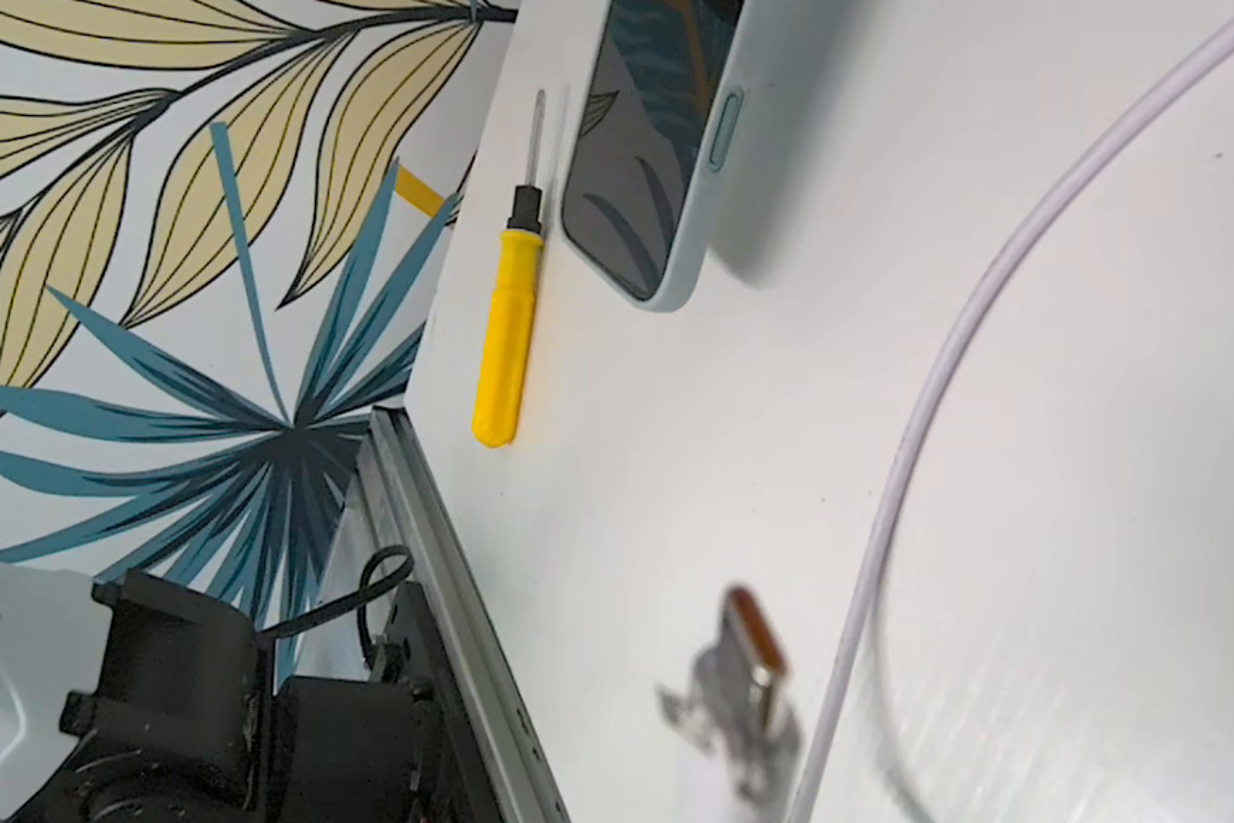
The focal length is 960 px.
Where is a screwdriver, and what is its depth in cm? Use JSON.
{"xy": [515, 284], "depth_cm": 43.6}
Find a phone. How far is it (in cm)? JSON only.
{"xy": [657, 124], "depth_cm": 24.9}
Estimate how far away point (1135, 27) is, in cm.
18.3
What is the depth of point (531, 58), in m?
0.528
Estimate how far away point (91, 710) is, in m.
0.295
